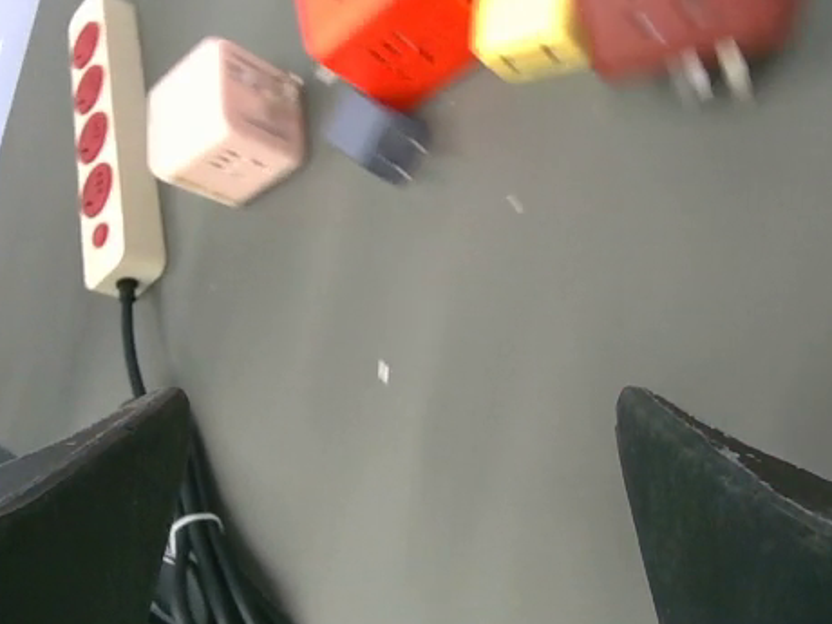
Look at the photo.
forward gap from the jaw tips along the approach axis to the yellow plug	161 mm
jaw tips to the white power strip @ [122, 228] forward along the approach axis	226 mm
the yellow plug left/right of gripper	right
